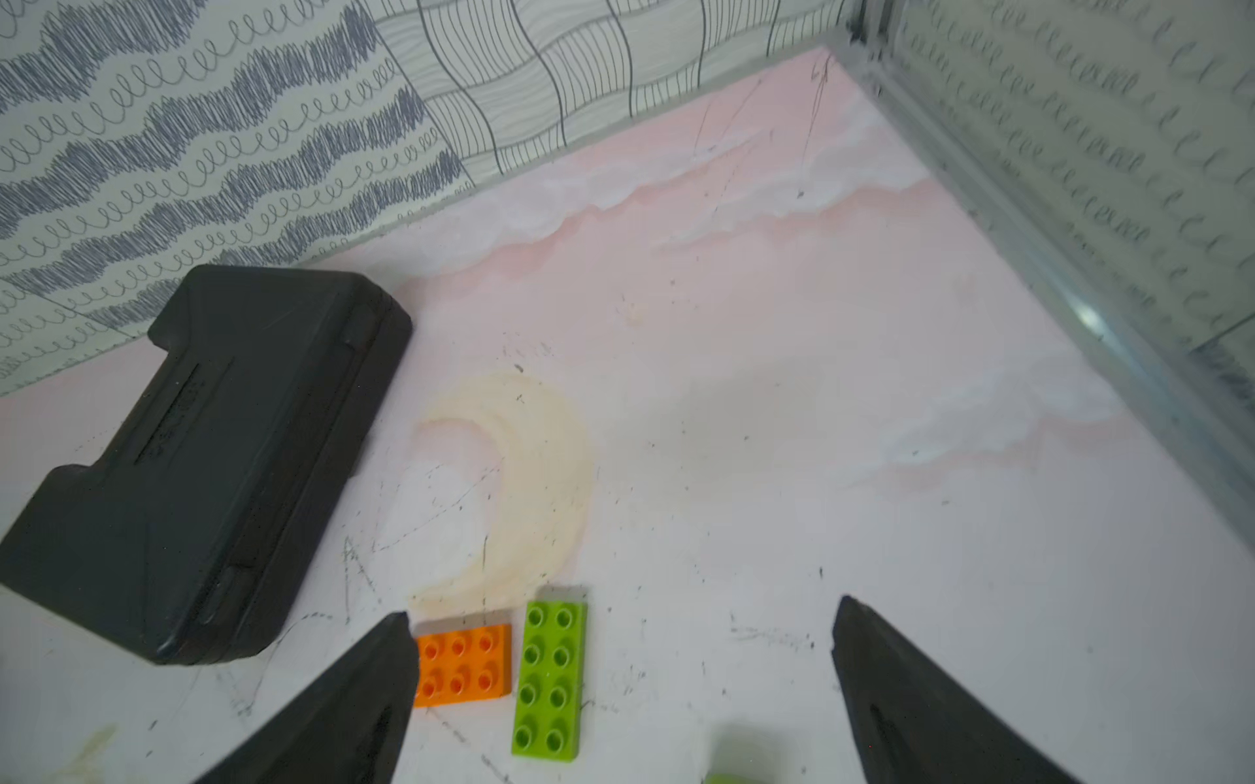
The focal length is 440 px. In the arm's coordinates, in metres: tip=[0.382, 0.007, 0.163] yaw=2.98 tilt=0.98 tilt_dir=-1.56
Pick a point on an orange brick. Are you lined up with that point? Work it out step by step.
Orange brick: at (464, 671)
Where the gripper would land if lowered vertically: (697, 637)
Offset right in the image ≈ -0.122 m
Offset up in the image ≈ -0.015 m
Image right, in the arm's axes = (cos(yaw), sin(yaw)) = (cos(2.98), sin(2.98)) = (-0.987, 0.161)
Image up, in the arm's axes = (-sin(yaw), cos(yaw)) = (-0.161, -0.987)
Move = offset right * image right + offset up * image up = -0.122 * (-0.987, 0.161) + (-0.015) * (-0.161, -0.987) = (0.123, -0.005) m
Goal = tip + move = (0.382, 0.007) + (0.123, -0.005) = (0.505, 0.002) m
Distance to move = sqrt(0.123^2 + (-0.005)^2) = 0.123 m
Lined up (within 0.02 m)? 0.123 >= 0.02, so no
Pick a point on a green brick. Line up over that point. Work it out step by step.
Green brick: at (551, 668)
Where the gripper would land if lowered vertically: (697, 637)
Offset right in the image ≈ -0.073 m
Offset up in the image ≈ -0.013 m
Image right, in the arm's axes = (cos(yaw), sin(yaw)) = (cos(2.98), sin(2.98)) = (-0.987, 0.161)
Image up, in the arm's axes = (-sin(yaw), cos(yaw)) = (-0.161, -0.987)
Move = offset right * image right + offset up * image up = -0.073 * (-0.987, 0.161) + (-0.013) * (-0.161, -0.987) = (0.074, 0.001) m
Goal = tip + move = (0.382, 0.007) + (0.074, 0.001) = (0.456, 0.008) m
Distance to move = sqrt(0.074^2 + 0.001^2) = 0.074 m
Already lined up (within 0.02 m)? 0.074 >= 0.02, so no
